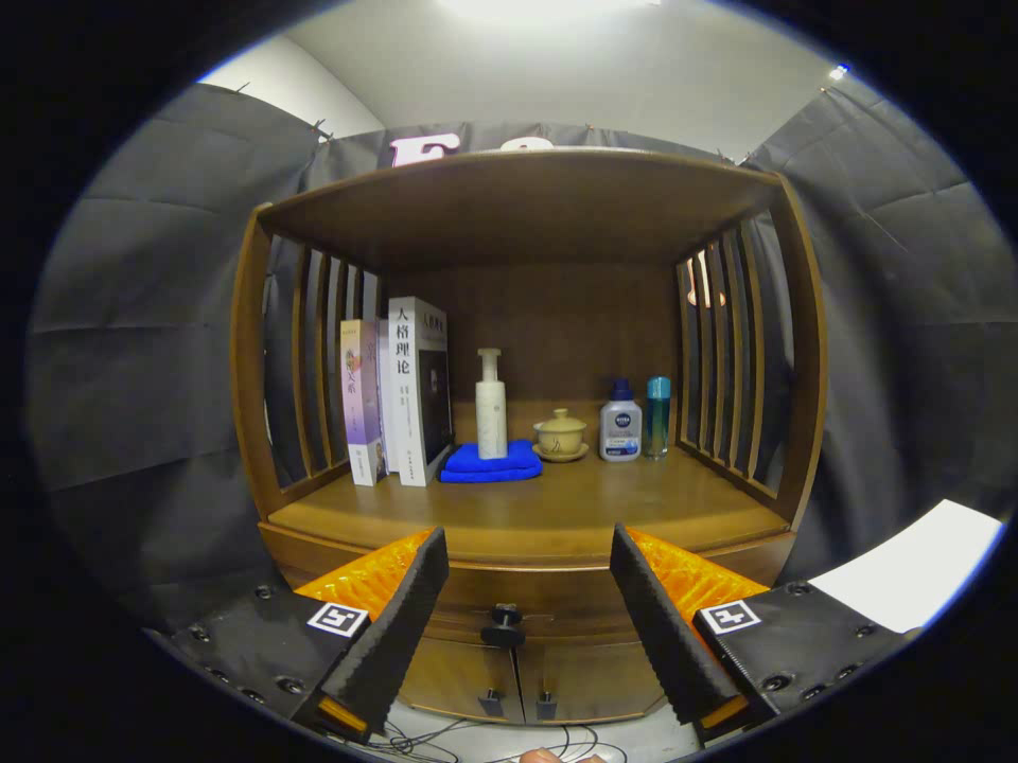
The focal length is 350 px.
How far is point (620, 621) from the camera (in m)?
0.235
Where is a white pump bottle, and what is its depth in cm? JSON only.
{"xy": [490, 393], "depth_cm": 48.2}
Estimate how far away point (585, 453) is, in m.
0.551
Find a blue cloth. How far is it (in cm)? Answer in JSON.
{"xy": [467, 467], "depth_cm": 42.7}
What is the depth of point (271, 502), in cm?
27.4
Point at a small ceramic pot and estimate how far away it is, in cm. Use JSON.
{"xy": [561, 430], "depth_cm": 48.7}
